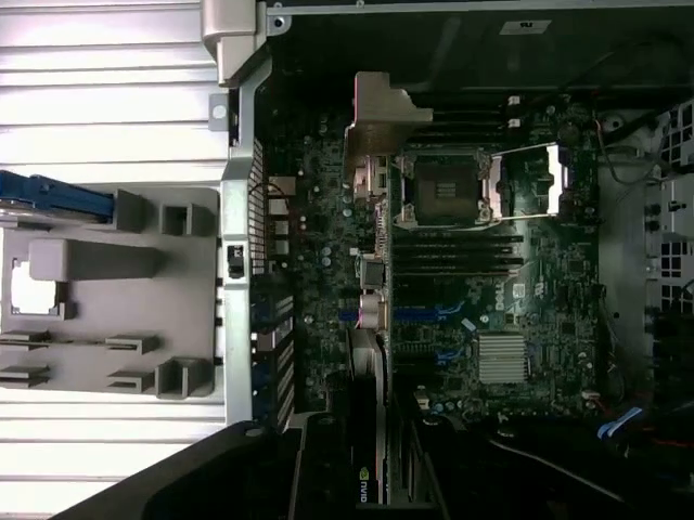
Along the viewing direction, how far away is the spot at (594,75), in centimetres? ~36.5 cm
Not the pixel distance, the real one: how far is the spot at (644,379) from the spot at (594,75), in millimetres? ~281 mm
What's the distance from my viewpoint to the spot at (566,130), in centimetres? ~39.3 cm
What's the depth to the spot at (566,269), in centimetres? ~39.7 cm
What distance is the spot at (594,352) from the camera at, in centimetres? ~39.7 cm
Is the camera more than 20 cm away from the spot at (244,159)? yes
